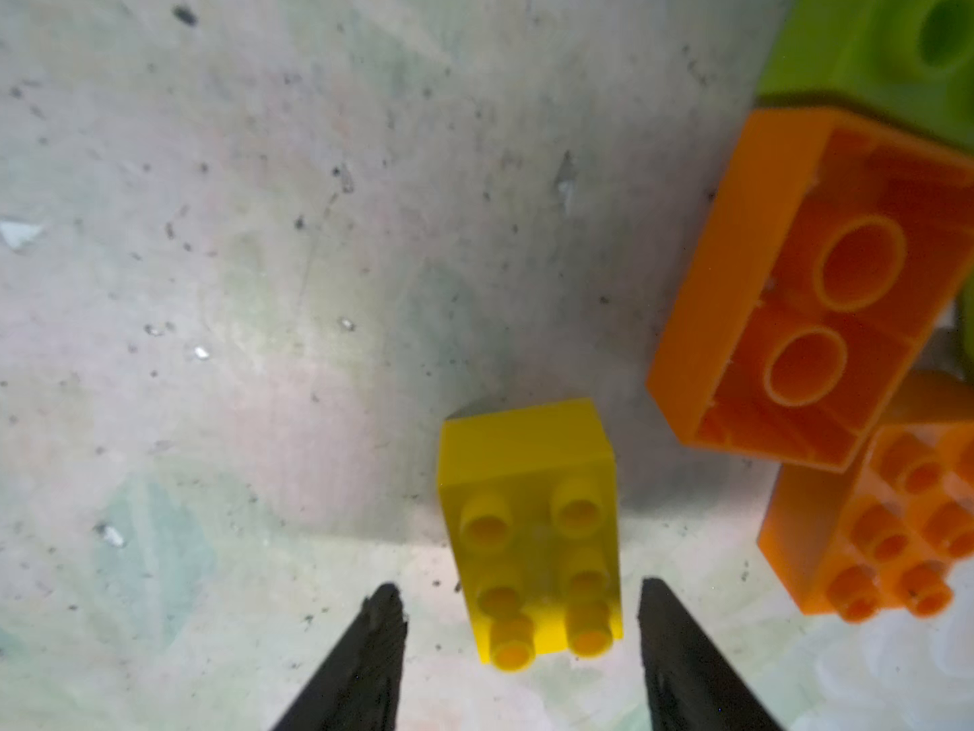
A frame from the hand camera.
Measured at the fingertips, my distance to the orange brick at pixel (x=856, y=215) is 88 millimetres.
